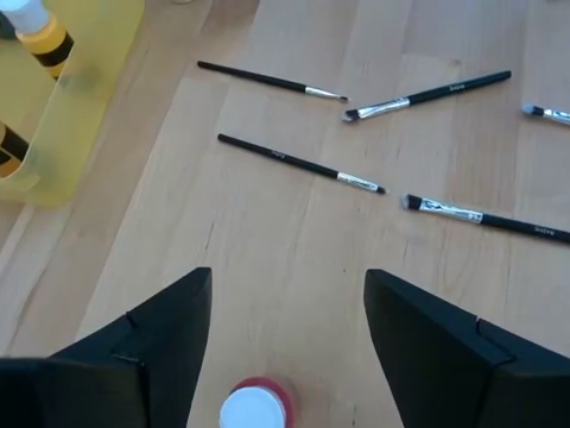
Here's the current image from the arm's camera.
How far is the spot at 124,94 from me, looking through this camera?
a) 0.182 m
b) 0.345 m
b
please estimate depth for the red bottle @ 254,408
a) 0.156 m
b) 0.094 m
a
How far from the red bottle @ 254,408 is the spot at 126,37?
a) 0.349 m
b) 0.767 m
a
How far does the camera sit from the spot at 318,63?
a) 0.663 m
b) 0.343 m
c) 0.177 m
b
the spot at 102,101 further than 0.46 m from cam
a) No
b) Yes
a
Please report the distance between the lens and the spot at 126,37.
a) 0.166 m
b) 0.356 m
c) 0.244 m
b
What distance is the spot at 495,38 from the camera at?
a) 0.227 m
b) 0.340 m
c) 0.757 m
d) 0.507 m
b
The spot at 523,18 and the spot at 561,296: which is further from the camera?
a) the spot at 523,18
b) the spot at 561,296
a
